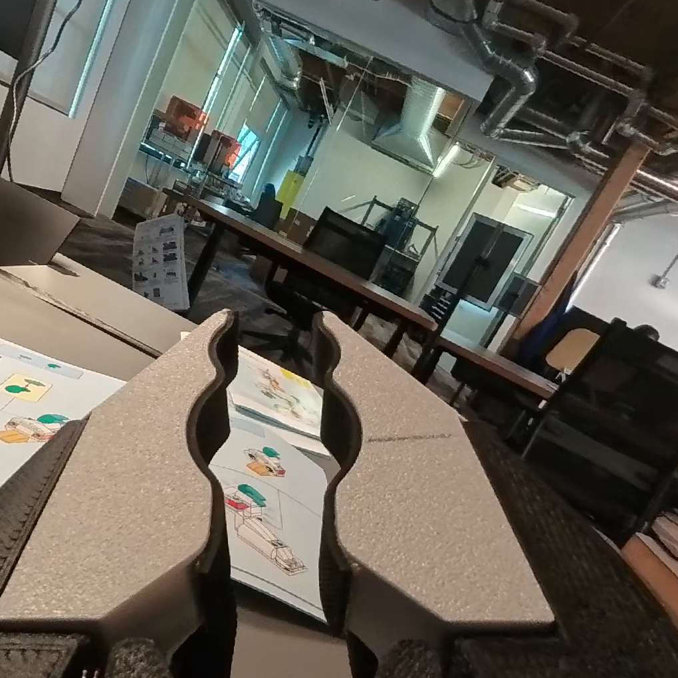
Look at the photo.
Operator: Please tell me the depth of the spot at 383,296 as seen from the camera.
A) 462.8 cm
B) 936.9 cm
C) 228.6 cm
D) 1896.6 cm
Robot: C
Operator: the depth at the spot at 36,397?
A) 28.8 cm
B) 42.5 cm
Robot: A
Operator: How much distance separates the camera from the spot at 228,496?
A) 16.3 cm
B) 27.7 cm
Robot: B
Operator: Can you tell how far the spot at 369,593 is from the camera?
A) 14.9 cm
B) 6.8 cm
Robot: B
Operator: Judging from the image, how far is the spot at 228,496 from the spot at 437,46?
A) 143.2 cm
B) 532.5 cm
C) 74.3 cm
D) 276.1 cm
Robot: B
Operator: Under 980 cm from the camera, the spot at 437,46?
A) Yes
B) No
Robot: A
